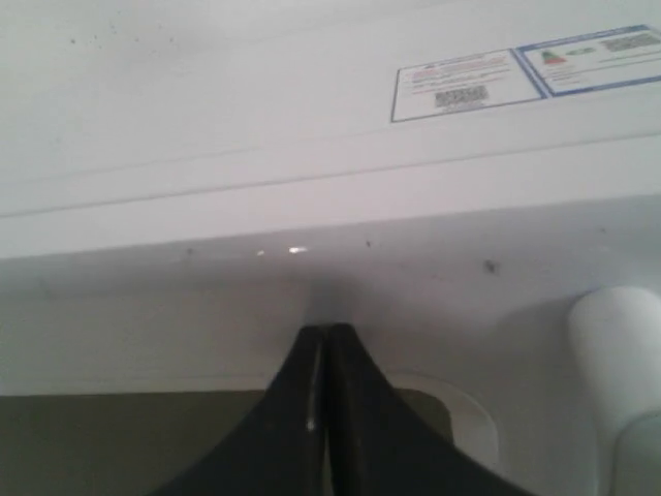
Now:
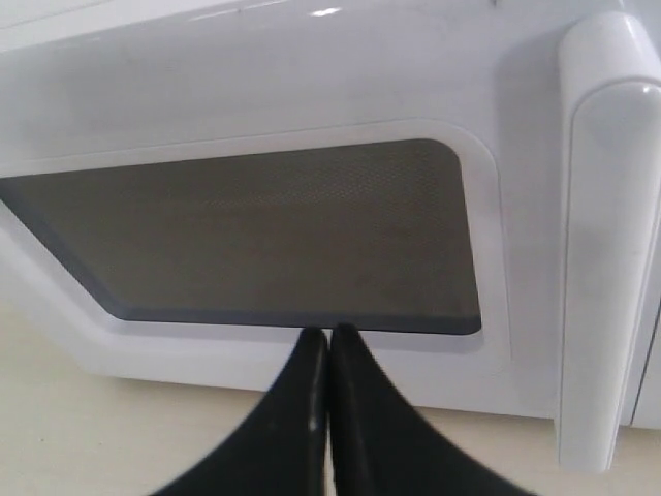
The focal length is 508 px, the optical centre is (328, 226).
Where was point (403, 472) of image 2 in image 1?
on the gripper
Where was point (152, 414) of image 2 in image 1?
out of view
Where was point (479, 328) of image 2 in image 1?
out of view
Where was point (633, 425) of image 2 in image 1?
out of view
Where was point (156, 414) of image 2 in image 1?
out of view
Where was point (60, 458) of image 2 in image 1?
out of view
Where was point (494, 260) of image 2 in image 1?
out of view
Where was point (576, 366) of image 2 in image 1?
out of view
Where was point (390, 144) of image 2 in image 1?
hidden
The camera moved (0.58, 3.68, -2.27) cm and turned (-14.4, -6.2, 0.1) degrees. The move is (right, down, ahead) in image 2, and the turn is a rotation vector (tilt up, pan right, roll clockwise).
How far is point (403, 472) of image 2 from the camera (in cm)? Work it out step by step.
In image 1: it moves with the camera, so can't triangulate
Estimated depth ≈ 6.3 cm
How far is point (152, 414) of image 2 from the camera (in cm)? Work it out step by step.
In image 1: out of view, so can't triangulate
Estimated depth ≈ 35.6 cm
